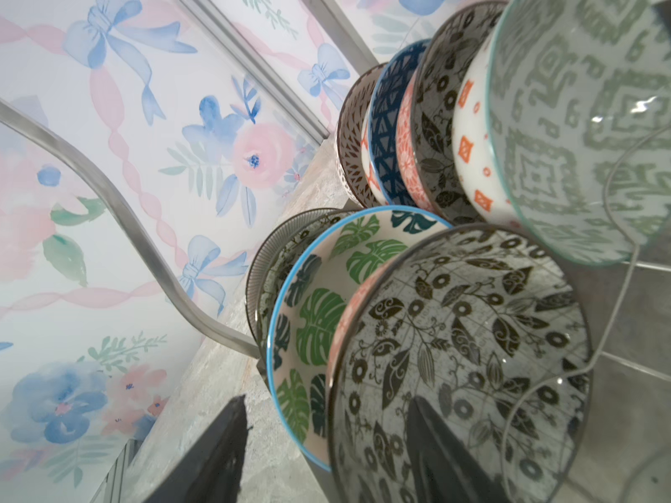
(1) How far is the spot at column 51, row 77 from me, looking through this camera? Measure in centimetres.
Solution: Approximately 41.4 cm.
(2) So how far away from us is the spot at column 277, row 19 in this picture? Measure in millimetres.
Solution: Approximately 441 mm.
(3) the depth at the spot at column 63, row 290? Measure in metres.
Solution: Approximately 0.461 m.
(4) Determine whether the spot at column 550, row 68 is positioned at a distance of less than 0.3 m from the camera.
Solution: Yep.
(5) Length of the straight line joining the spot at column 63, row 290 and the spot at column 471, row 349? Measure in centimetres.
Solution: Approximately 61.4 cm.
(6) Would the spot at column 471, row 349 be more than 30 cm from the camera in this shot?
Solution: Nope.
